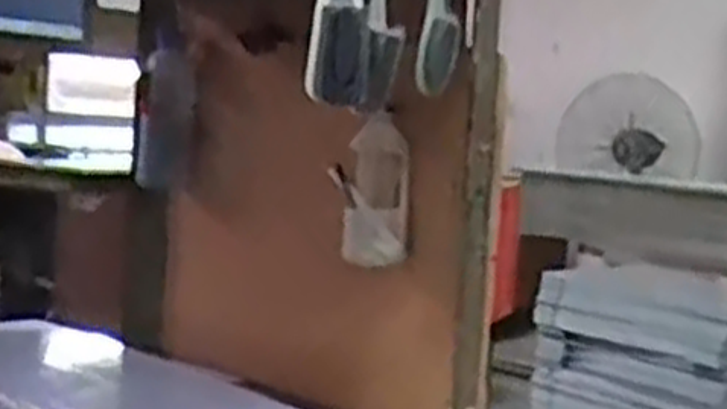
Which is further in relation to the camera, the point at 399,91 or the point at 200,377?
the point at 200,377

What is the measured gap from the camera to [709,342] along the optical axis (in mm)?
769

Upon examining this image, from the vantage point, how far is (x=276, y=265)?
140.3 centimetres

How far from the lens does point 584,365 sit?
33.64 inches

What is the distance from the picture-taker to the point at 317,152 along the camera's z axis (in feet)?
4.212

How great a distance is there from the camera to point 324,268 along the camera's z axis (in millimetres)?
1339

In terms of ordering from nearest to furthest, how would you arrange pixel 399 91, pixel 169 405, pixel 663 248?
pixel 399 91
pixel 169 405
pixel 663 248

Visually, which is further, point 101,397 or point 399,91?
point 101,397

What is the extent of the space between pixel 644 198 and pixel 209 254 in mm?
768

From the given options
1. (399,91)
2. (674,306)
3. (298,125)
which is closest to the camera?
(674,306)

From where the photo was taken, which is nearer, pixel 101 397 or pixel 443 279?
pixel 443 279

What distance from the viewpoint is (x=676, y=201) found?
1.825 metres

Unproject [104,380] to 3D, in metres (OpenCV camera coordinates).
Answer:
(-0.327, 0.223, 1.460)

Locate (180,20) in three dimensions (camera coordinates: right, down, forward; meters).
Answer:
(-0.247, -0.248, 1.549)

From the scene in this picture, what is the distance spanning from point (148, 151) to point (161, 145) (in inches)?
1.42

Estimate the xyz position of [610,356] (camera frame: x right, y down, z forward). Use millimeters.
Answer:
(180, 111, 836)

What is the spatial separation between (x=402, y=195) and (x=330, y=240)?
10.3 cm

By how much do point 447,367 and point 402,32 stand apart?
15.57 inches

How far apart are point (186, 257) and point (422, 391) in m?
0.407

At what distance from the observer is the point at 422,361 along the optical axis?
1.299 meters

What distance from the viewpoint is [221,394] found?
1.394 m

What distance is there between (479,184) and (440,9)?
0.624ft

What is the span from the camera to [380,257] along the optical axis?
50.27 inches
